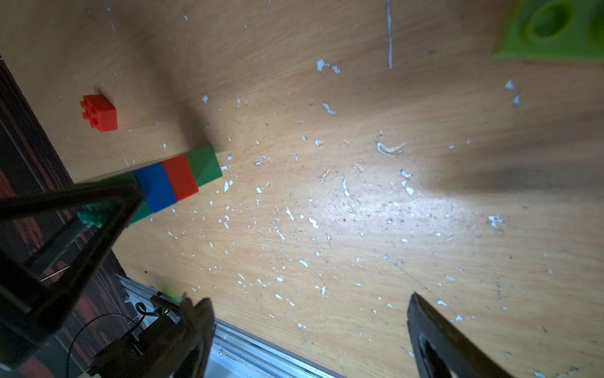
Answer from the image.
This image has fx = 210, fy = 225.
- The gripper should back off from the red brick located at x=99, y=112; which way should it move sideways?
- right
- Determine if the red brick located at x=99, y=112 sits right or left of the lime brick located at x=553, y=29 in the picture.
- left
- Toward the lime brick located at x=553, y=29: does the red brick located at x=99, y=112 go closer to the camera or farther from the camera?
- closer
